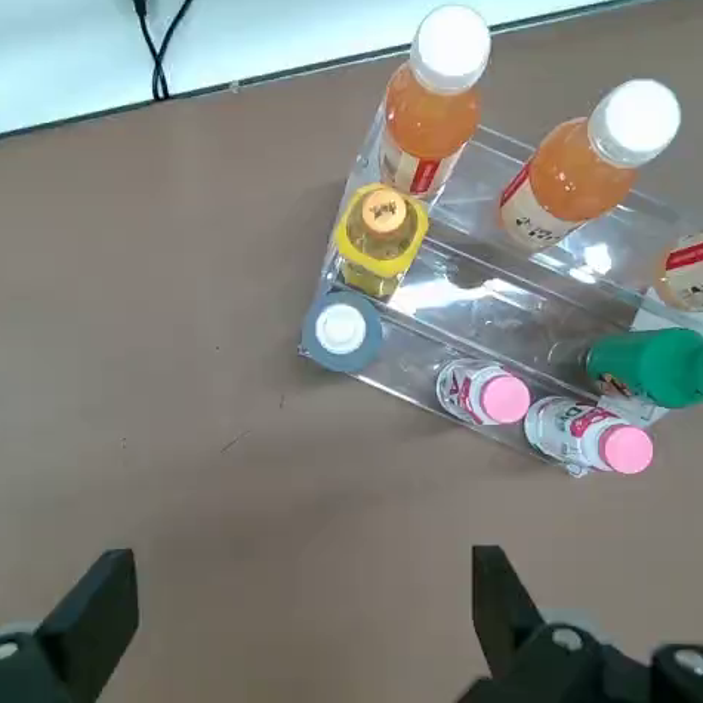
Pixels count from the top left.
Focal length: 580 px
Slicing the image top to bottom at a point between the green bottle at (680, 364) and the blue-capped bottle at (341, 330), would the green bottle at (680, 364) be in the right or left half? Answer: Right.
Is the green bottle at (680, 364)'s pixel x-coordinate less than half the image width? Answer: No.
